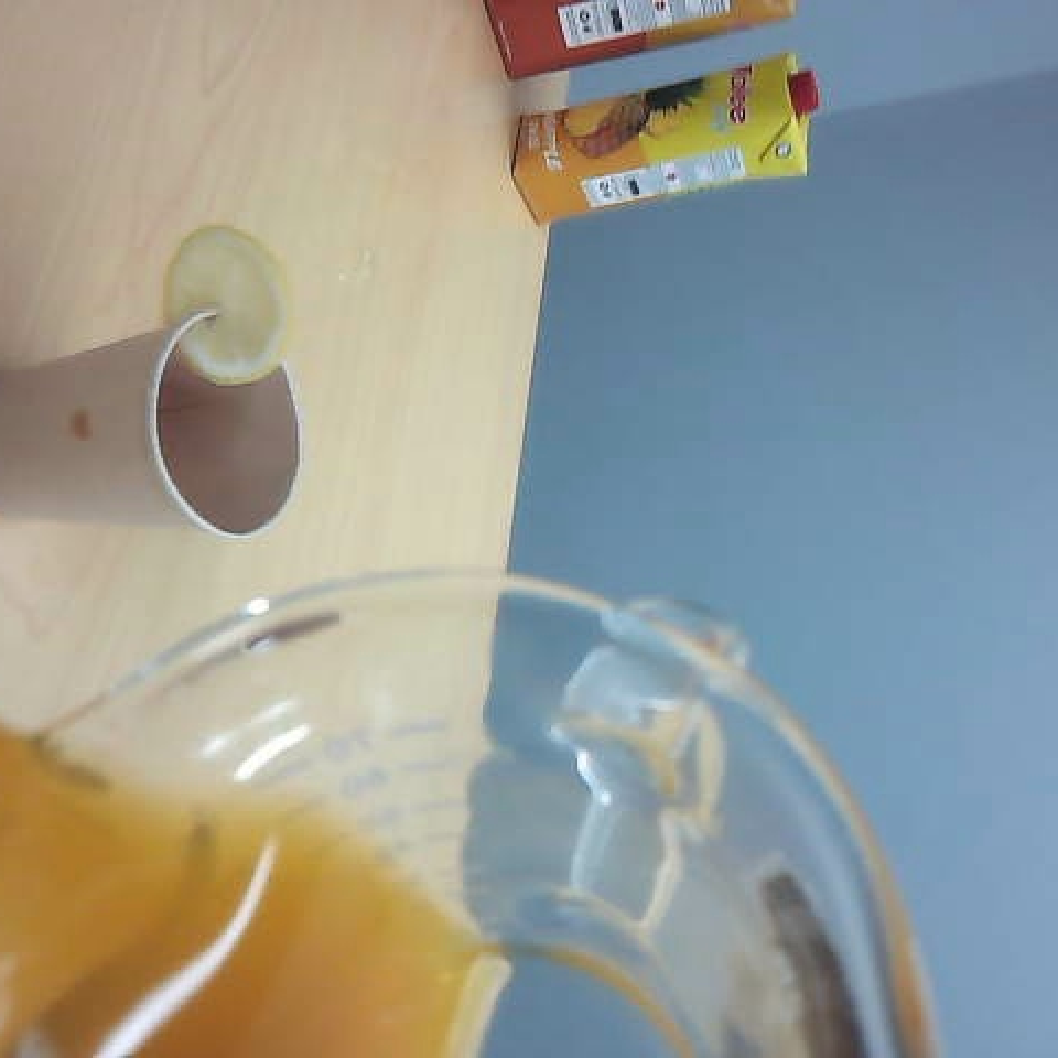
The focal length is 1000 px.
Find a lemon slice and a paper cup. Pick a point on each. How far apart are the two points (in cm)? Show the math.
Lemon slice: at (223, 274), depth: about 32.7 cm
Paper cup: at (100, 435), depth: about 31.0 cm
Gap across the image: about 6.3 cm
Depth gap = 32.7 - 31.0 = 1.7 cm
Distance = sqrt(gap across the image^2 + depth gap^2) = sqrt(6.3^2 + 1.7^2) = 6.5 cm
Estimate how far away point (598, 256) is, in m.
2.229
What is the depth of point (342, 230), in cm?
57.5
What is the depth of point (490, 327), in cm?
76.2
